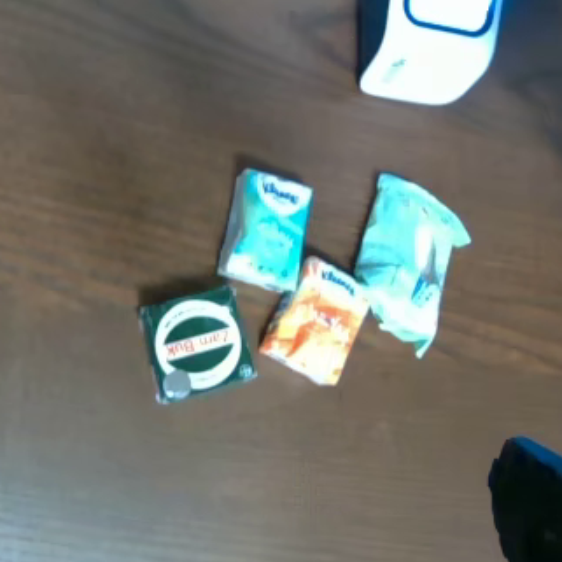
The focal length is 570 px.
Of the tissue packet at (415, 231) and the orange packet at (319, 316), the fingers are closer to the orange packet.
